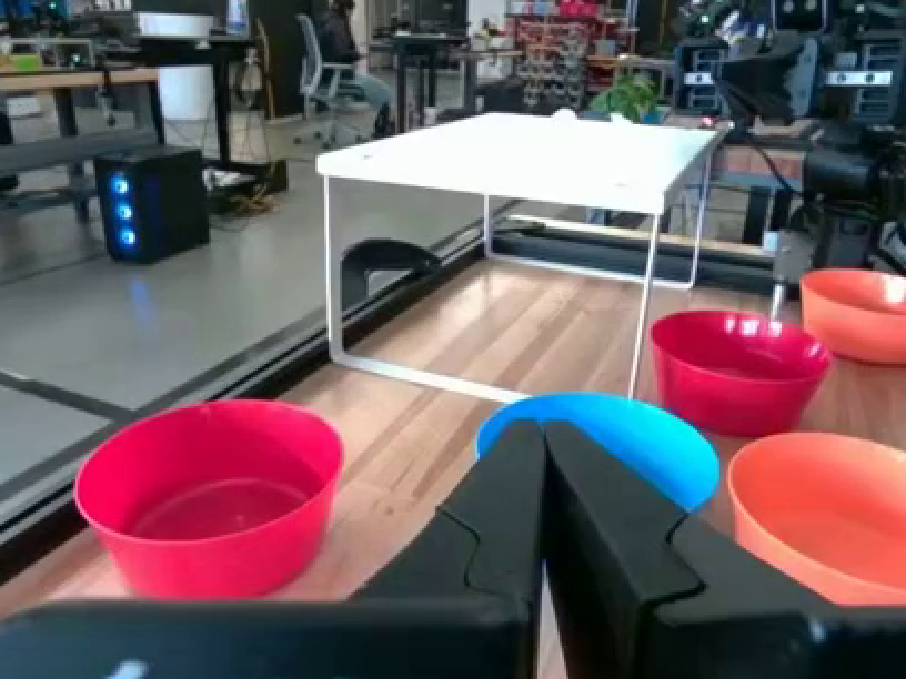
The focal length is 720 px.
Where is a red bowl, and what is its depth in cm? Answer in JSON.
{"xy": [738, 358], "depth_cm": 52.8}
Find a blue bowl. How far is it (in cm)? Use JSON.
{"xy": [660, 447], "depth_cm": 38.3}
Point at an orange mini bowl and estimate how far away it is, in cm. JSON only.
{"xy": [862, 518], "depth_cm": 36.4}
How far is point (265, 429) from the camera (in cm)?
38.2
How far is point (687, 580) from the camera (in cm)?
6.2
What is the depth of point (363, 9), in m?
4.156
